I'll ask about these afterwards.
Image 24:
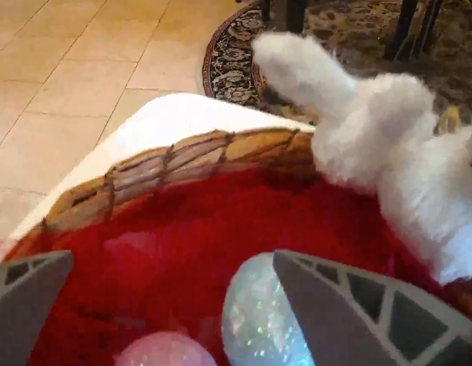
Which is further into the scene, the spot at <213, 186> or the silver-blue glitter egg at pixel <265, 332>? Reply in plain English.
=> Depth comparison of the spot at <213, 186> and the silver-blue glitter egg at pixel <265, 332>: the farther is the spot at <213, 186>.
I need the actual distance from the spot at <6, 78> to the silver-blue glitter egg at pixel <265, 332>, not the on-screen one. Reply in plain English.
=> From the spot at <6, 78> to the silver-blue glitter egg at pixel <265, 332> it is 79.8 in.
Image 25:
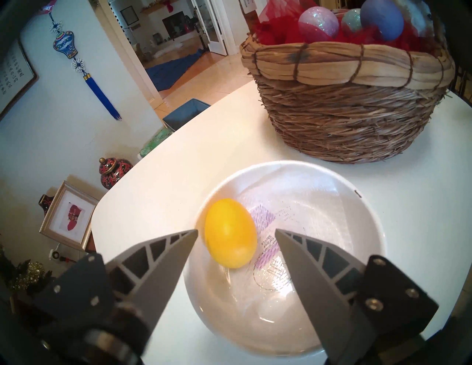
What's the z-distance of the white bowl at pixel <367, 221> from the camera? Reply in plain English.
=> Looking through the camera, the white bowl at pixel <367, 221> is about 4.6 in away.
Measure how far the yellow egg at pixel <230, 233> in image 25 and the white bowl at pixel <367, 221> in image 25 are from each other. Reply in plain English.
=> The actual distance between the yellow egg at pixel <230, 233> in image 25 and the white bowl at pixel <367, 221> in image 25 is close to 3.9 in.
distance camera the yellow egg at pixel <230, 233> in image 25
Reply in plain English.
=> In camera coordinates, the yellow egg at pixel <230, 233> in image 25 has a depth of 5.0 in.
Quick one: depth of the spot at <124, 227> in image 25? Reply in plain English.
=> Along the camera's viewing axis, the spot at <124, 227> in image 25 is 9.3 in out.
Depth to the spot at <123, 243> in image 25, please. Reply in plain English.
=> The z-distance from the camera to the spot at <123, 243> in image 25 is 8.6 in.
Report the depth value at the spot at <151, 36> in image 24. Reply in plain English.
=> From the look of it, the spot at <151, 36> in image 24 is 78.0 in from the camera.
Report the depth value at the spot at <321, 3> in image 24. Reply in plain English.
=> The camera is separated from the spot at <321, 3> in image 24 by 83.2 in.
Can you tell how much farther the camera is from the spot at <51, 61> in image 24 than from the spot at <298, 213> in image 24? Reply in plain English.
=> Measured from the camera, the spot at <51, 61> in image 24 sits behind the spot at <298, 213> in image 24 by 65.3 in.
